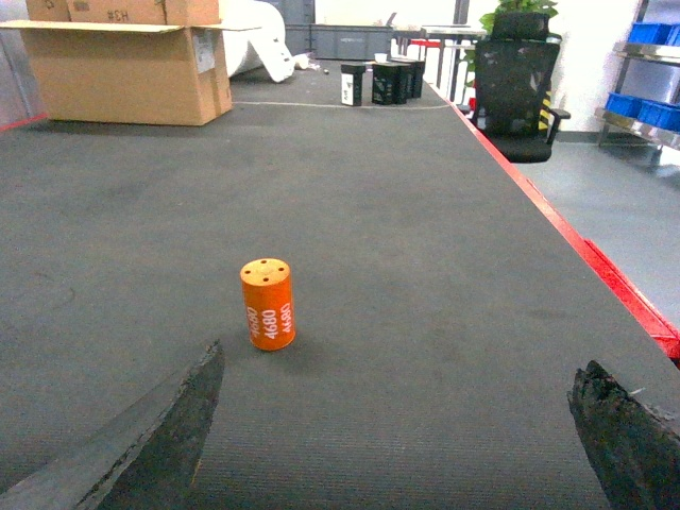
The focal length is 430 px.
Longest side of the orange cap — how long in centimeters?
Along its longest axis, the orange cap measures 9.1 cm.

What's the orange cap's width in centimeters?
The width of the orange cap is 4.3 cm.

